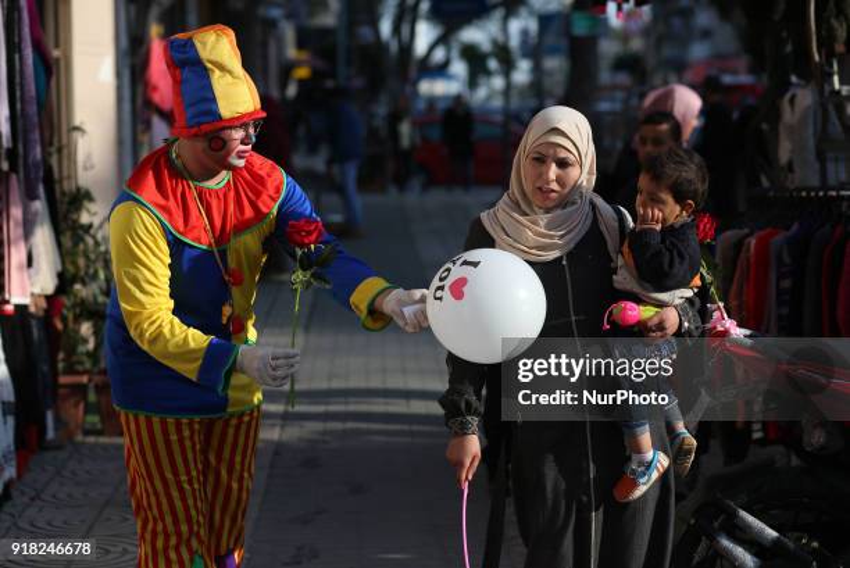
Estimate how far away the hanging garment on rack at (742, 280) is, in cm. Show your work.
Edge pixels: (745, 239), (739, 323)
Physical size: about 37.2 cm
Apparent size = sqrt((745 - 739)^2 + (323 - 239)^2) = 84 px
Focal length: about 1690 px
Distance from the camera = focal length * physical size / apparent size = 1690 * 37.2 / 84 = 748.4 cm
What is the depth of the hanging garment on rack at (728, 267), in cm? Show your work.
Edge pixels: (745, 229), (722, 299)
Physical size: about 33.6 cm
Apparent size = sqrt((745 - 722)^2 + (299 - 229)^2) = 74 px
Distance from the camera = focal length * physical size / apparent size = 1690 * 33.6 / 74 = 767.4 cm
